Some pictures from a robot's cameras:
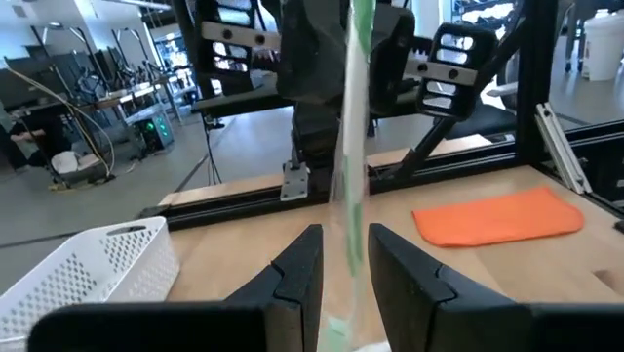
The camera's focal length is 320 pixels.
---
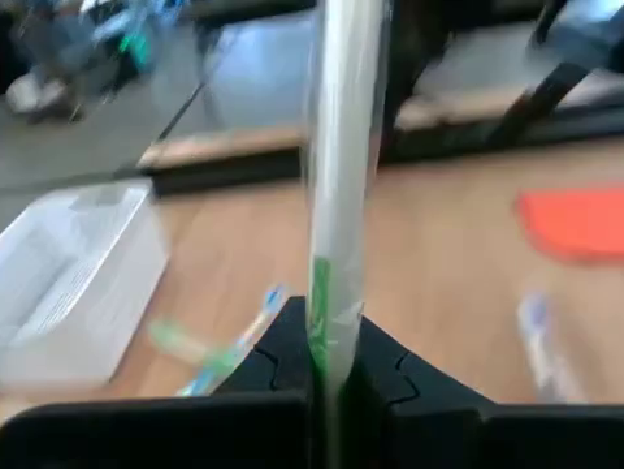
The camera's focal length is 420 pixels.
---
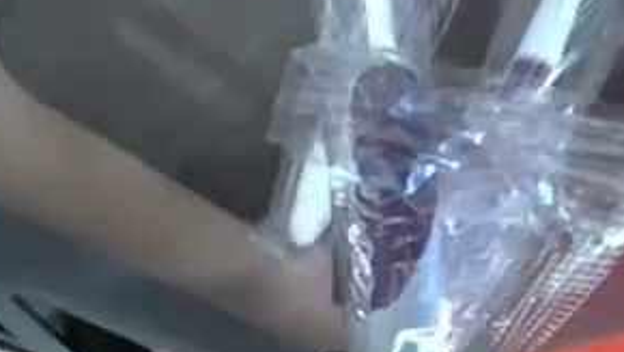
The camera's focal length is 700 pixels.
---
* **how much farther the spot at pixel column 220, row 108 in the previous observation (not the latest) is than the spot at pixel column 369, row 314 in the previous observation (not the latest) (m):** 2.6
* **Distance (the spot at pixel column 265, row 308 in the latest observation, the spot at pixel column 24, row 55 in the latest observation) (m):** 0.1
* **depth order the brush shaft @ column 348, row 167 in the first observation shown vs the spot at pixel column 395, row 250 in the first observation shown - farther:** brush shaft @ column 348, row 167 in the first observation shown
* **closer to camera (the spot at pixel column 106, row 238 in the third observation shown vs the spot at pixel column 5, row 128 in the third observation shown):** spot at pixel column 5, row 128 in the third observation shown
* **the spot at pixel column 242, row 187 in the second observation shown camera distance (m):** 0.5
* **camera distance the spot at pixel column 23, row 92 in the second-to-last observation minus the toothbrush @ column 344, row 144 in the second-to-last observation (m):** 3.9
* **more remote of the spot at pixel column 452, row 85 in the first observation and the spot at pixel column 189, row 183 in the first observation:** spot at pixel column 189, row 183 in the first observation
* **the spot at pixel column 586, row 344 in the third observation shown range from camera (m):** 0.2
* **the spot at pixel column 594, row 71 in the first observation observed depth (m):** 3.3
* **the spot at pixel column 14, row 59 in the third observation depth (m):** 0.2
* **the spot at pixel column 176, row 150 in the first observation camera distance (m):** 4.4
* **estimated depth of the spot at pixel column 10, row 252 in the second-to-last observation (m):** 0.4
